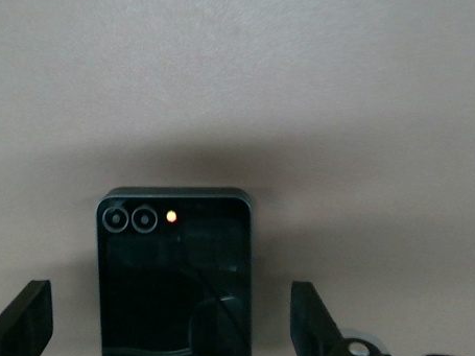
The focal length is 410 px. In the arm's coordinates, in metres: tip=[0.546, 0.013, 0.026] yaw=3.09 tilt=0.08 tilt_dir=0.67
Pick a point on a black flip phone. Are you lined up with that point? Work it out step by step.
Black flip phone: at (174, 285)
Going straight down, the gripper lands at: (174, 281)
Offset right in the image ~ 0.000 m
Offset up in the image ~ -0.002 m
Image right, in the arm's axes = (cos(yaw), sin(yaw)) = (cos(3.09), sin(3.09)) = (-0.999, 0.052)
Image up, in the arm's axes = (-sin(yaw), cos(yaw)) = (-0.052, -0.999)
Move = offset right * image right + offset up * image up = 0.000 * (-0.999, 0.052) + (-0.002) * (-0.052, -0.999) = (0.000, 0.002) m
Goal = tip + move = (0.546, 0.013) + (0.000, 0.002) = (0.546, 0.015) m
Distance to move = sqrt(0.000**2 + 0.002**2) = 0.002 m
Lined up (within 0.02 m)? 0.002 < 0.02, so yes
